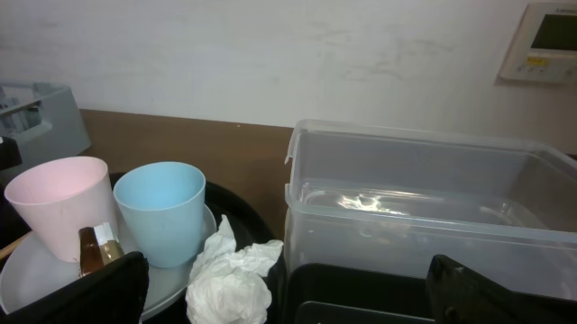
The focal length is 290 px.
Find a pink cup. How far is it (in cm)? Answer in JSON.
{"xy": [60, 202], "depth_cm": 23.6}
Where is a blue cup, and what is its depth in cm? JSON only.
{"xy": [159, 192], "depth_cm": 29.1}
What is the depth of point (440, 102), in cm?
57.5
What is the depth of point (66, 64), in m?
0.604
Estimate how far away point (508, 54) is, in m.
0.520
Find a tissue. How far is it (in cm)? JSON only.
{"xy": [229, 298], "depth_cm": 22.1}
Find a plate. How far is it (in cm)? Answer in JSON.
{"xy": [34, 274], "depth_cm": 26.5}
